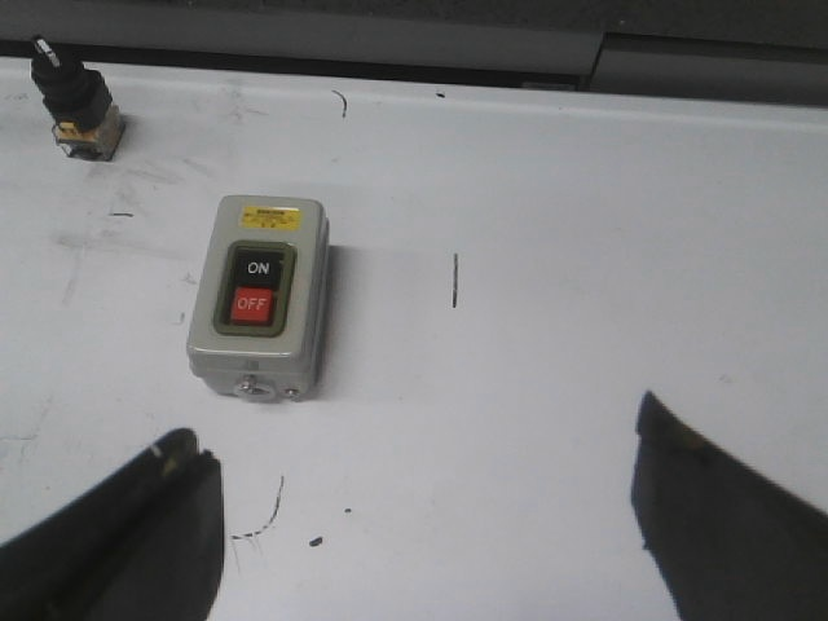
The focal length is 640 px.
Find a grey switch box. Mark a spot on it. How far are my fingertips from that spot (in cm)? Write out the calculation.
Where the fingertips would meet: pixel (426, 470), depth: about 11.7 cm
Grey switch box: pixel (254, 337), depth: about 29.9 cm
Ahead = object depth - fingertip depth = 29.9 - 11.7 = 18.2 cm
Right of the fingertips: about -7.6 cm
Down from the fingertips: about -1.2 cm
Straight-line distance = sqrt(ahead^2 + right^2 + down^2) = sqrt(18.2^2 + (-7.6)^2 + (-1.2)^2) = 19.8 cm
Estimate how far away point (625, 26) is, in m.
0.410
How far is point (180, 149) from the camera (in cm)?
42.2
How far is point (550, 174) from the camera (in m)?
0.426
